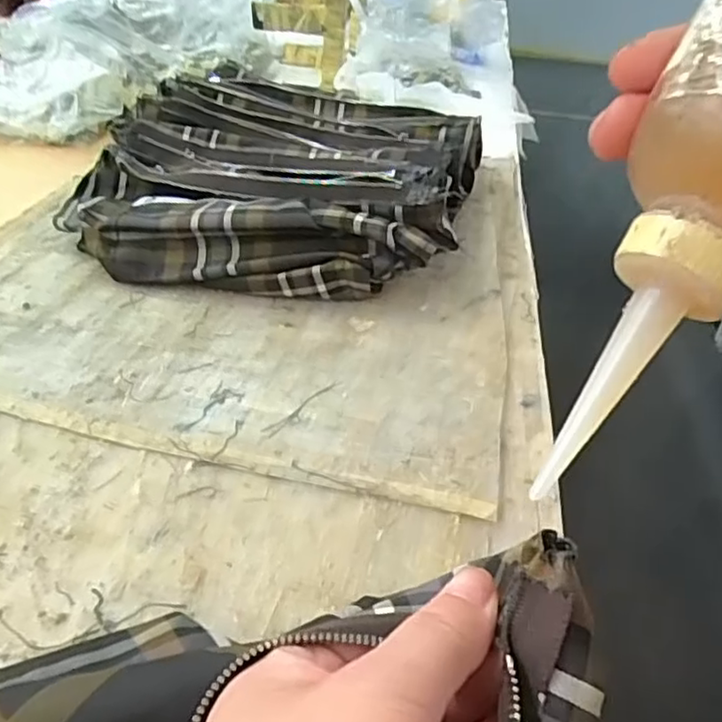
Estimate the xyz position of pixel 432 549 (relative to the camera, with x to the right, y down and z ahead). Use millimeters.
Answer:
(36, 94, 326)

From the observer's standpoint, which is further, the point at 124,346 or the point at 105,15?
the point at 105,15

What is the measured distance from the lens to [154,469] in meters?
0.364

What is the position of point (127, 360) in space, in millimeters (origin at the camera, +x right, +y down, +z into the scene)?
(-158, 0, 441)

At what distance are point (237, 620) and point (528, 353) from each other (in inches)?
11.35

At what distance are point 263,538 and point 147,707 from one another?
0.466 feet

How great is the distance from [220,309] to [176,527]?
0.208m

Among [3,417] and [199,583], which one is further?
[3,417]

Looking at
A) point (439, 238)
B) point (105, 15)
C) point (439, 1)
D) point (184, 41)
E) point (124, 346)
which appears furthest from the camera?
point (439, 1)

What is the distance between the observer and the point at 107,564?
31.1cm

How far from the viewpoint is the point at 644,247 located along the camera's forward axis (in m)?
0.158

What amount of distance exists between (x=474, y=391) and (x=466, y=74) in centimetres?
87.9

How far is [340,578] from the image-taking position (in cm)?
31.0

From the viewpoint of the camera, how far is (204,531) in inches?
13.03

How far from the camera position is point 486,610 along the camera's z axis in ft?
0.556

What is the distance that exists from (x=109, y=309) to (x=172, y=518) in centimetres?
21.2

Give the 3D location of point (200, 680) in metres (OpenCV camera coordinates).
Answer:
(-0.047, 0.094, 0.192)

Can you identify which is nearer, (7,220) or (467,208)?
(7,220)

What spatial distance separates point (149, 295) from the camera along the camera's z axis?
0.507 m

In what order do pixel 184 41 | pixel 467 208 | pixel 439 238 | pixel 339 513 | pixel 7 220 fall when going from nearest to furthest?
pixel 339 513, pixel 439 238, pixel 7 220, pixel 467 208, pixel 184 41

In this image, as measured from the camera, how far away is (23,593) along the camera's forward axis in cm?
29.6

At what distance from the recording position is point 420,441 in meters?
0.386

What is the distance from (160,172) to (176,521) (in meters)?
0.391
